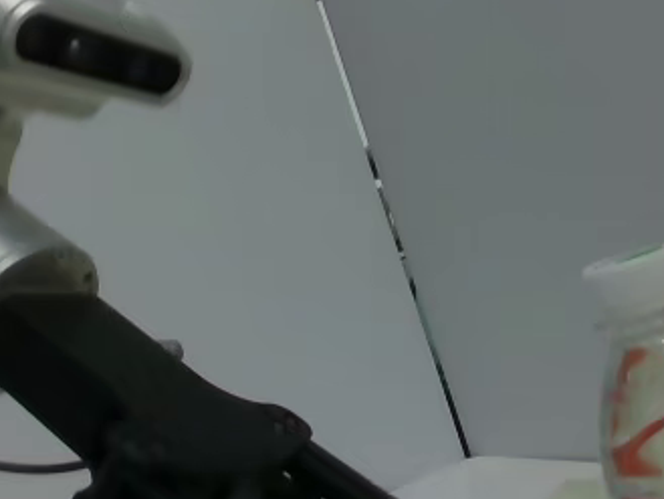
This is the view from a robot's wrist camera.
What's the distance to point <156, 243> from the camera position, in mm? 892 mm.
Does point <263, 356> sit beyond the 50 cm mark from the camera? Yes.
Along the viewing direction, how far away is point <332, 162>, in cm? 95.1 cm.
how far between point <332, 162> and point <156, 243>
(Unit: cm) 15.5 cm.
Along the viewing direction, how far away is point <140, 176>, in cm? 89.2 cm.
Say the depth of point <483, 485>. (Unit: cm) 87.6 cm.
